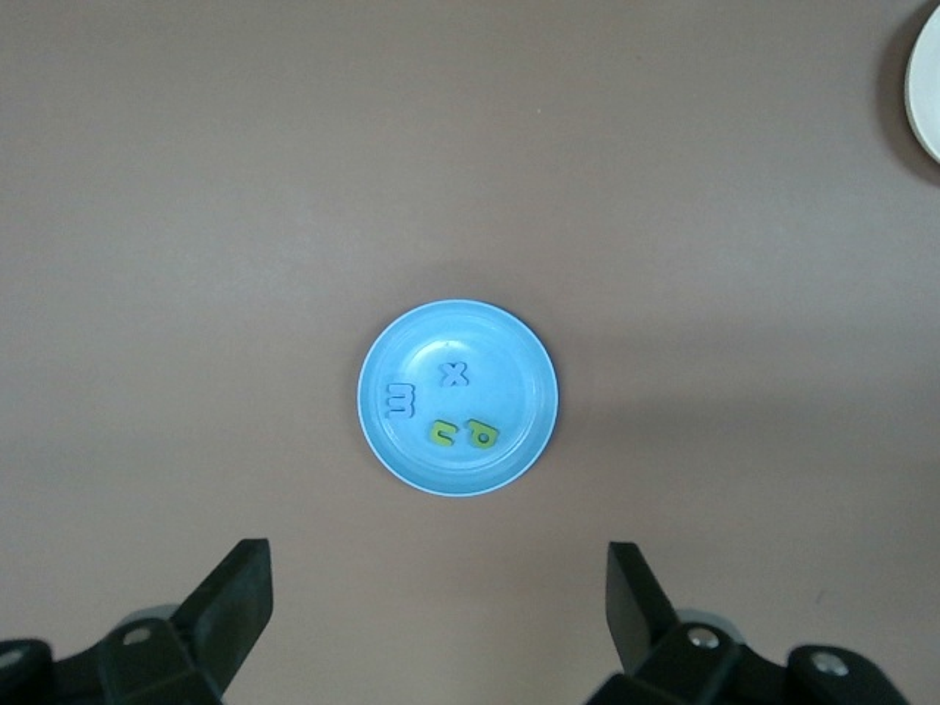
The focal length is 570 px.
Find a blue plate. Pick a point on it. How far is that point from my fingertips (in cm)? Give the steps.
Where the fingertips would meet: pixel (438, 574), depth ≈ 16.4 cm
Blue plate: pixel (507, 366), depth ≈ 58.6 cm
Ahead = object depth − fingertip depth = 58.6 − 16.4 = 42.2 cm
Right of the fingertips ≈ 4.4 cm
Down from the fingertips ≈ -5.4 cm
Distance = √(ahead² + right² + down²) = √(42.2² + 4.4² + (-5.4)²) = 42.8 cm
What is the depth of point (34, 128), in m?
0.559
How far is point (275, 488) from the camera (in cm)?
60.2
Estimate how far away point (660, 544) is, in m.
0.612
